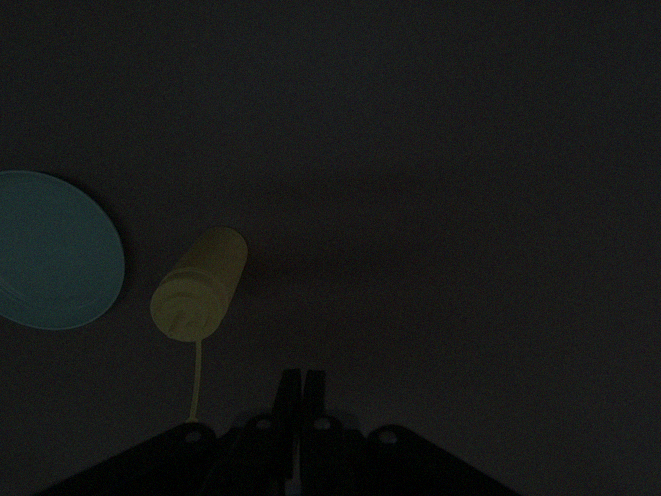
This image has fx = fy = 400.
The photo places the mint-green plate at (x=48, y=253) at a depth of 0.489 m.
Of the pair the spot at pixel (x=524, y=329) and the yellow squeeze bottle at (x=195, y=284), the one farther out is the spot at pixel (x=524, y=329).
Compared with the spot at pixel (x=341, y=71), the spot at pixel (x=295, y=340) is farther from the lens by 0.108 m.
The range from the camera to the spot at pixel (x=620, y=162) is 0.479 m.
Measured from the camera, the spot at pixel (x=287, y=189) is 0.478 m away.
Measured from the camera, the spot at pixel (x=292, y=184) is 0.476 m away.
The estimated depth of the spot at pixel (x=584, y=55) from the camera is 0.439 m.
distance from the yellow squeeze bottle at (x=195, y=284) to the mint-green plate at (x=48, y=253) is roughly 0.281 m
